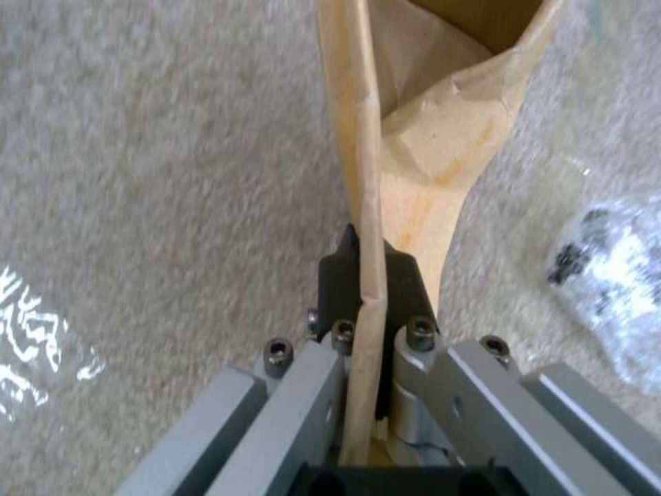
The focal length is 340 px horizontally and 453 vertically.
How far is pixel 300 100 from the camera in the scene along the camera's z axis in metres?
0.182

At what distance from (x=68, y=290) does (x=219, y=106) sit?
0.088m

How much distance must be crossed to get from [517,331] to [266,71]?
0.613 ft

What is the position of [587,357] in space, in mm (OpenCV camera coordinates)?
(173, 55, 223)

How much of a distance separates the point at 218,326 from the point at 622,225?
8.85 inches

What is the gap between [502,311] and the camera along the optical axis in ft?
0.670

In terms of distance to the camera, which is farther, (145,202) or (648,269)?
(648,269)

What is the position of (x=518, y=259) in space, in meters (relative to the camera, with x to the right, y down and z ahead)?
(0.123, 0.005, 0.216)

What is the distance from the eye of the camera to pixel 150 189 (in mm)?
149

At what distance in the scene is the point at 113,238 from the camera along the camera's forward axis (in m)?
0.141

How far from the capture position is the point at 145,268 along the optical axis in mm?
143

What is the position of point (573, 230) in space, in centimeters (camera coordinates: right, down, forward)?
(15.1, -0.9, 20.5)

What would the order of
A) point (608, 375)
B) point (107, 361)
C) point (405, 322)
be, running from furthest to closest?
point (608, 375) → point (107, 361) → point (405, 322)

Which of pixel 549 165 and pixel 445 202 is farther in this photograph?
pixel 549 165

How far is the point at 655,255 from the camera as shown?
0.612 ft

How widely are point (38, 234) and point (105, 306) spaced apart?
1.28 inches

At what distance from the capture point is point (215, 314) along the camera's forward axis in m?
0.149

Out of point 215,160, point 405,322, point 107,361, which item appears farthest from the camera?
point 215,160

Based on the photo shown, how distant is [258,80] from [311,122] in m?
0.032

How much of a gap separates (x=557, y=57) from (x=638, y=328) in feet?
0.549

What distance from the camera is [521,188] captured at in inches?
8.96

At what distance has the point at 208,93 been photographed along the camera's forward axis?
16.5 cm

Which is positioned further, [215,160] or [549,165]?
[549,165]
